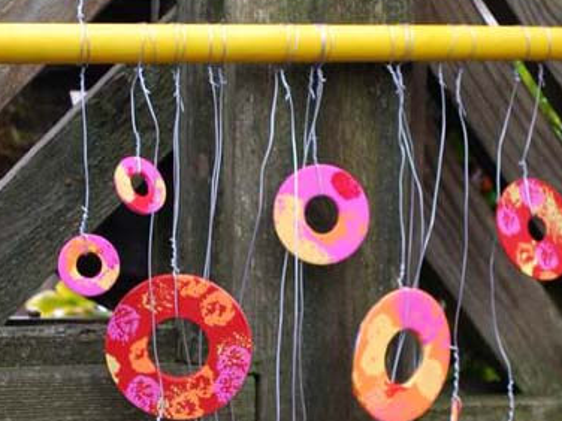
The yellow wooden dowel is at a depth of 0.61m.
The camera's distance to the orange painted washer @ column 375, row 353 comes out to 0.62m.
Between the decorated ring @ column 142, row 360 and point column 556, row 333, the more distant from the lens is point column 556, row 333.
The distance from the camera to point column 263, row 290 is 0.65m.
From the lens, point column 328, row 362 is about 0.67m away.
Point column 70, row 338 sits 0.65m from the camera.
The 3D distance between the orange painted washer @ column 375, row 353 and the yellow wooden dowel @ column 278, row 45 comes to 0.11m.
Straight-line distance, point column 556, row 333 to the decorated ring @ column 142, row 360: 0.21m.
